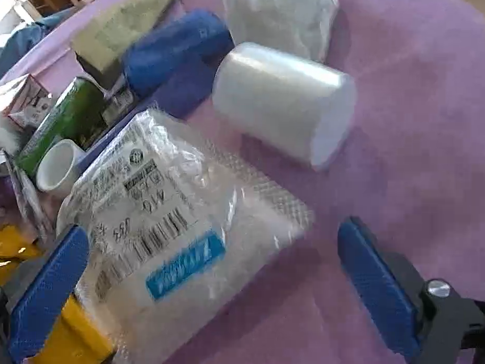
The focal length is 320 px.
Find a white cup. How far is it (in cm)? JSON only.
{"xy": [291, 102], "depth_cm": 11.3}
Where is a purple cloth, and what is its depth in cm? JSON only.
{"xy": [454, 163], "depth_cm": 9.7}
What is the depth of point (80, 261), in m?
0.101
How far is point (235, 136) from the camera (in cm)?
15.5
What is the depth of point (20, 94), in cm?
25.3
